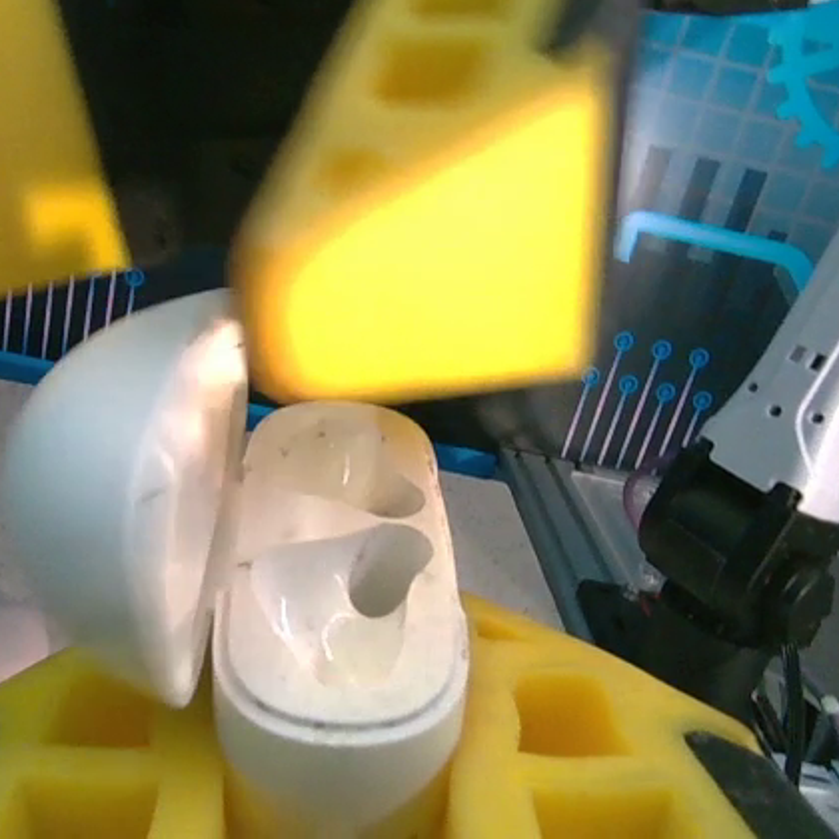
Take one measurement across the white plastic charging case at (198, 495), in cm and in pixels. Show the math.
Real span ≈ 4.1 cm
Opposite edges: (50, 374), (461, 710)
Span in the image = √((461 - 50)² + (710 - 374)²) = 531 px
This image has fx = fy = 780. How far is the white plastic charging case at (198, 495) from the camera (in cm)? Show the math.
Depth = focal length × real span / span in the image = 780 × 4.1 / 531 = 6.0 cm
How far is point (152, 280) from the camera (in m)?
0.700
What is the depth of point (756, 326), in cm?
69.7
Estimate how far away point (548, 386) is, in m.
0.723
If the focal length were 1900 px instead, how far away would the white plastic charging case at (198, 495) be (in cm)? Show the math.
Depth = focal length × real span / span in the image = 1900 × 4.1 / 531 = 14.7 cm
